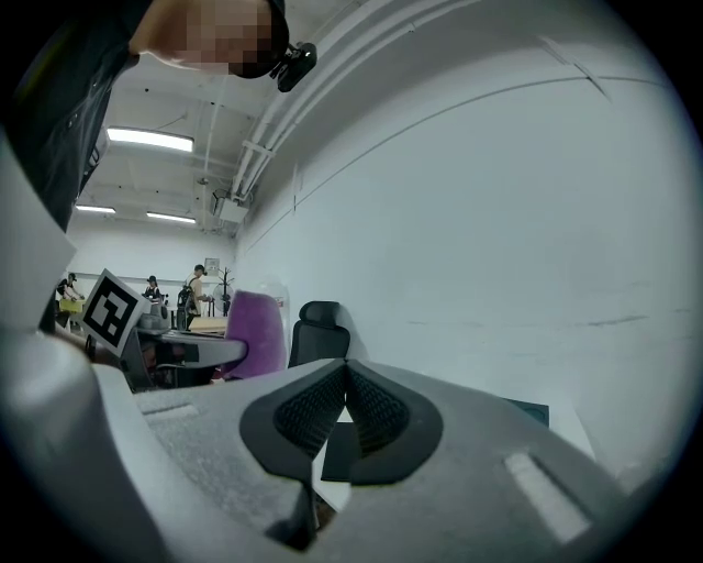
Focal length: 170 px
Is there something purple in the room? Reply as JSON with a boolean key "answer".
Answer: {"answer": true}
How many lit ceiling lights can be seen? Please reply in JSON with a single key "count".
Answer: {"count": 3}
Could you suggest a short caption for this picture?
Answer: A gripper's view of a busy white workspace
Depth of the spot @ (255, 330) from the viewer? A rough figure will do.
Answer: ~0.19 meters
